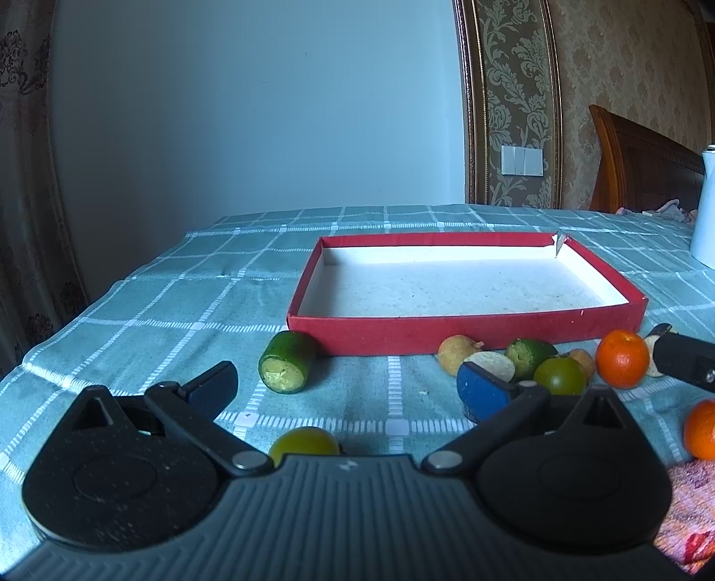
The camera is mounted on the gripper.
Q: The green round fruit at x=560, y=376 is it farther from camera than the shallow red box at x=467, y=329?
1) Yes
2) No
A: 2
Q: Calculate the distance from the spot at x=234, y=298 to the spot at x=120, y=353.
1) 13 cm
2) 8 cm
A: 1
Q: Estimate the distance between the camera and the orange mandarin at x=622, y=359.
1) 9 cm
2) 16 cm
A: 2
Q: Find the real distance, not the image one, between the green round fruit at x=560, y=376 and the spot at x=288, y=101.
1) 130 cm
2) 86 cm
A: 2
Q: The spot at x=105, y=329 or the spot at x=120, y=353, farther from camera?
1) the spot at x=105, y=329
2) the spot at x=120, y=353
A: 1
Q: I'd like the distance from the camera to the spot at x=288, y=101.
1) 77 cm
2) 165 cm
3) 355 cm
A: 1
Q: Who's closer to the camera, the spot at x=333, y=391 or the spot at x=621, y=269?
1) the spot at x=333, y=391
2) the spot at x=621, y=269
A: 1
